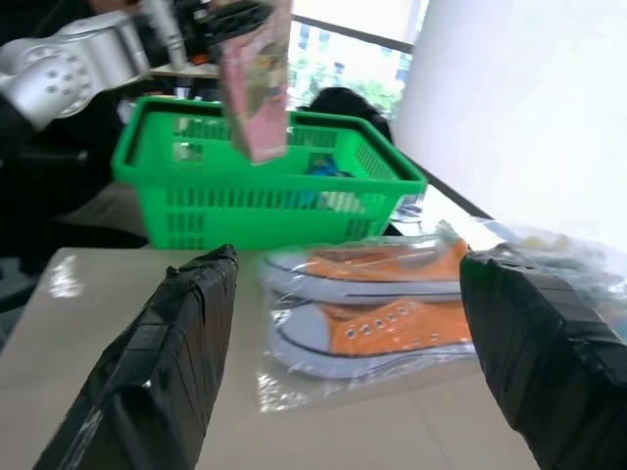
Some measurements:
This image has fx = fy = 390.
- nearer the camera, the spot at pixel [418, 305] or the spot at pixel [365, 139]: The spot at pixel [418, 305]
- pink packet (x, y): [257, 79]
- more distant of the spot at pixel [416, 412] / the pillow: Not in frame
